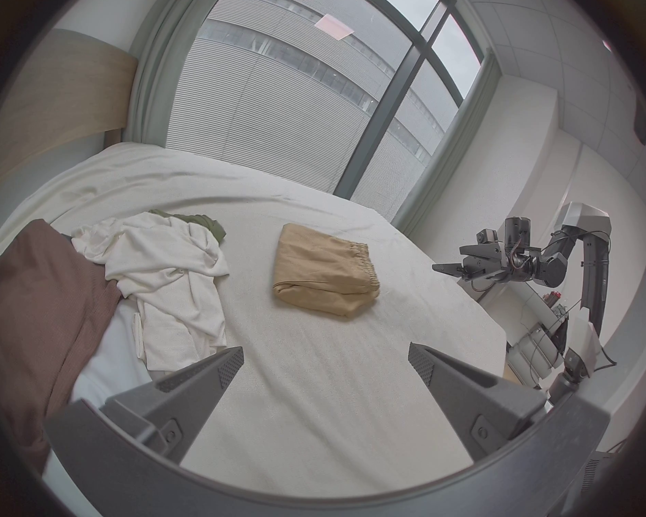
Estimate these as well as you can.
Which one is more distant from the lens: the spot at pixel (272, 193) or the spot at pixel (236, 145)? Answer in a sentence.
It would be the spot at pixel (236, 145).
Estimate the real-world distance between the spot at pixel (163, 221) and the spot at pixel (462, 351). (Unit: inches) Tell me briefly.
About 30.5 in.
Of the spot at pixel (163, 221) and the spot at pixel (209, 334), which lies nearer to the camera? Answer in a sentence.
That would be the spot at pixel (209, 334).
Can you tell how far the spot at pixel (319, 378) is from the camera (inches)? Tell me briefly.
Depth: 8.4 in.
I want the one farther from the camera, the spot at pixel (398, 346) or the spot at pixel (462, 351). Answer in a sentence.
The spot at pixel (462, 351) is the farther one.
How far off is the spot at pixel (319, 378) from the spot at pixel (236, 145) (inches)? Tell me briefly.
49.4 in or so.
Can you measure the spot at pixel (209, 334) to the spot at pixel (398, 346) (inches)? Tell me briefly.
approx 13.1 in
